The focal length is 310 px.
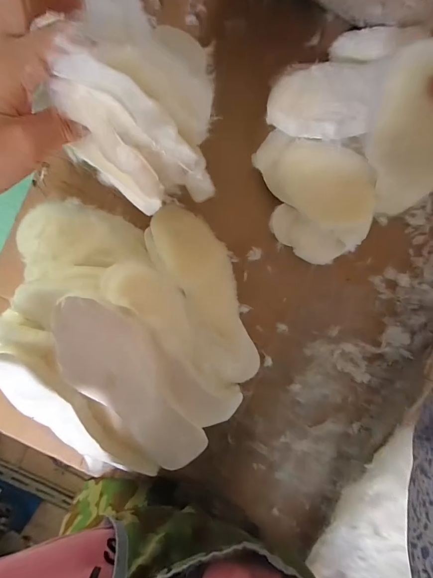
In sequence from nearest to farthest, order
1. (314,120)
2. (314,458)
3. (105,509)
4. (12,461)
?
(314,120), (105,509), (314,458), (12,461)

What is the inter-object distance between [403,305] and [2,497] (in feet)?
4.958

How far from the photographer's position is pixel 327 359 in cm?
45.0

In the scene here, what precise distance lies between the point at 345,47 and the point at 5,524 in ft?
5.516

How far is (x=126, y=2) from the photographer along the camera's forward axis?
0.195m

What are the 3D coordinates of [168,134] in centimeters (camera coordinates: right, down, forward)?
(-3.0, -9.9, 20.0)

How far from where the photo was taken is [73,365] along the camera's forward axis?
0.310 m

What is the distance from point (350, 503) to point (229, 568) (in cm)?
29.5

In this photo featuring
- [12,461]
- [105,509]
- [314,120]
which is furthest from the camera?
[12,461]

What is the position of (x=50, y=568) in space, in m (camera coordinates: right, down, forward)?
(-0.108, 0.183, 0.205)

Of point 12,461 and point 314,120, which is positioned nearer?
point 314,120

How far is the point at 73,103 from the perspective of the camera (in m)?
0.185

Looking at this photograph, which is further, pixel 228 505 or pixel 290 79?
pixel 228 505

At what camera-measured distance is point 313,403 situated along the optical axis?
459 millimetres

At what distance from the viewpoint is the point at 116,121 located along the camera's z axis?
19.4 centimetres

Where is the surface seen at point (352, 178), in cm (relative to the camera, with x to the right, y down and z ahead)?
(16.6, -13.5, 38.4)

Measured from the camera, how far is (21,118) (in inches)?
7.04

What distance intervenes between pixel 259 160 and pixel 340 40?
18.7 centimetres

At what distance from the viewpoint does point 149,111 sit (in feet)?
0.601

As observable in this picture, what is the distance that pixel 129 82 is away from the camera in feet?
0.556

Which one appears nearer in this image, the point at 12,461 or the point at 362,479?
the point at 362,479

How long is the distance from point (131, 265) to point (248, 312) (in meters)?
0.185

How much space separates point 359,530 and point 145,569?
35.9 cm
